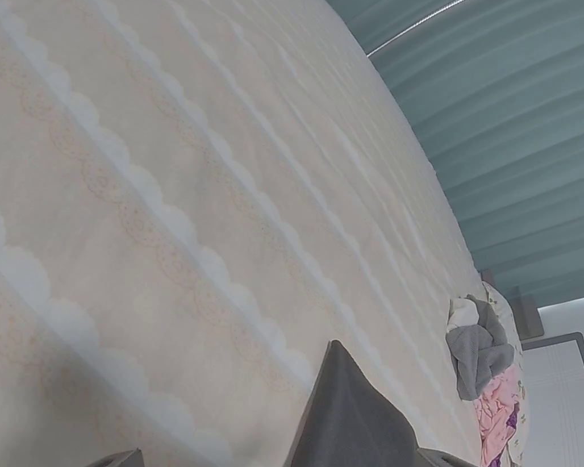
Prompt: Which lies at the greater depth: point (241,229) or point (535,241)?
Response: The more distant is point (535,241).

Prompt: Tell me how far into the scene point (171,145) sits, measured from the camera. (in millimeters) A rough figure will do.
Response: Roughly 178 mm from the viewpoint.

Prompt: So how far is point (466,203) from point (321,411) in millimeters? A rough figure will do.
Response: Just about 1627 mm.

Prompt: Estimate depth: point (361,61). (in millimeters) A rough figure will do.
Response: Approximately 922 mm.

Prompt: What depth does the camera see point (321,411) at in millimeters? A rough figure will do.
Response: Maybe 163 mm.

